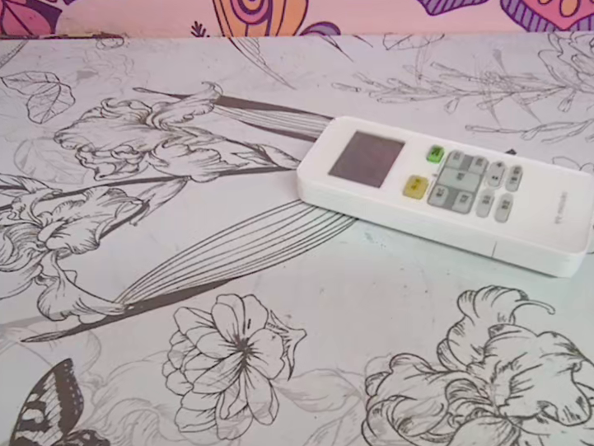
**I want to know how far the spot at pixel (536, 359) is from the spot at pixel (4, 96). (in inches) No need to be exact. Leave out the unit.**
13

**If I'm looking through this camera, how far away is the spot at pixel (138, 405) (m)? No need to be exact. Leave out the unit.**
0.20

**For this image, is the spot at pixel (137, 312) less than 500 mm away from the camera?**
Yep.

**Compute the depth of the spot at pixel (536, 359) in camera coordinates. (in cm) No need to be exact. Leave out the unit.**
20

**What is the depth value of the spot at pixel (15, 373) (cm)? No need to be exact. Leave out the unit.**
21

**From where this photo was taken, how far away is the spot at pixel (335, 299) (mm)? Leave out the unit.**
232

